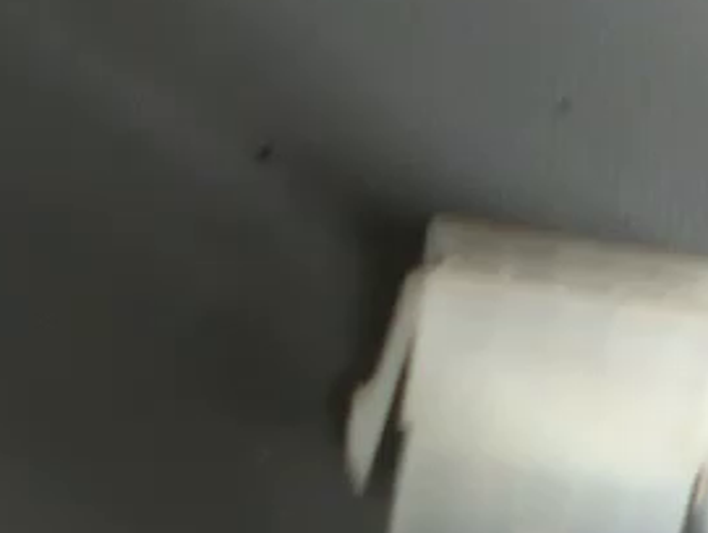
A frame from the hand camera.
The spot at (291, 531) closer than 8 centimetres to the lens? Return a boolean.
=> false
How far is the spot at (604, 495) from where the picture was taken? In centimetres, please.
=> 12.0 centimetres
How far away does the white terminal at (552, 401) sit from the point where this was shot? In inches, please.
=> 4.6 inches
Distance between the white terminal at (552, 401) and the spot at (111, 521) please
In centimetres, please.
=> 4.2 centimetres
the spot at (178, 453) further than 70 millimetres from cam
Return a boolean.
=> true
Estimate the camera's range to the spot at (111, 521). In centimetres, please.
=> 13.6 centimetres
